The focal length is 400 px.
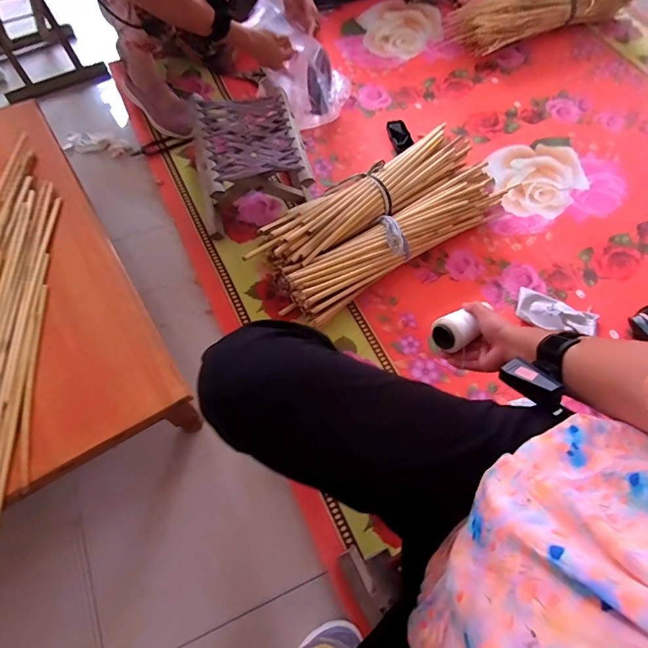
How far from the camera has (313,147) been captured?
107.1cm

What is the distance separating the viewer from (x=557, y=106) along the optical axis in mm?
1186

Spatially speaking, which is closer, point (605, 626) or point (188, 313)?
point (605, 626)

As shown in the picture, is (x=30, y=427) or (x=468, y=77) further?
(x=468, y=77)

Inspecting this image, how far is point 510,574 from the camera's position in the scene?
0.227 m

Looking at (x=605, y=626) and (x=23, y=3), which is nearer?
(x=605, y=626)

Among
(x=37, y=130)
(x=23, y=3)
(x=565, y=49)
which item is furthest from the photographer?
(x=565, y=49)

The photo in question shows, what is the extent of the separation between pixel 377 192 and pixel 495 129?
0.508 metres

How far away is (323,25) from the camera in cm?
130.0

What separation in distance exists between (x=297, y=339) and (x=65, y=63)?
1.367 m

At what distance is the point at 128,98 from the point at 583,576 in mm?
1331

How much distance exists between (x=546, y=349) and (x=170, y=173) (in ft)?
3.118

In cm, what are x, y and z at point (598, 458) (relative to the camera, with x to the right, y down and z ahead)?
(24.8, 12.2, 36.3)

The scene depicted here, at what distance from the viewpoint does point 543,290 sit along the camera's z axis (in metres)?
0.922

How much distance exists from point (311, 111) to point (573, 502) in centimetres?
105.6

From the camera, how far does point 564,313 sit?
2.877 ft

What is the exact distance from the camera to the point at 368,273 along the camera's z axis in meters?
0.838

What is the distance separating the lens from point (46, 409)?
54.1cm

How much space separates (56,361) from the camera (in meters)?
0.563

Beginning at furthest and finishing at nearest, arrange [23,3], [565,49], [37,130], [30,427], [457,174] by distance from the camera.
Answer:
[565,49] → [23,3] → [457,174] → [37,130] → [30,427]

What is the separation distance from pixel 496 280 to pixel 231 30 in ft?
2.606

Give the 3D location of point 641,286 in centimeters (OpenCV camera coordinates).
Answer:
(74.0, -8.8, 93.7)

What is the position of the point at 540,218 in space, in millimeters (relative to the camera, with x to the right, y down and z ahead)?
(543, -265, 1007)
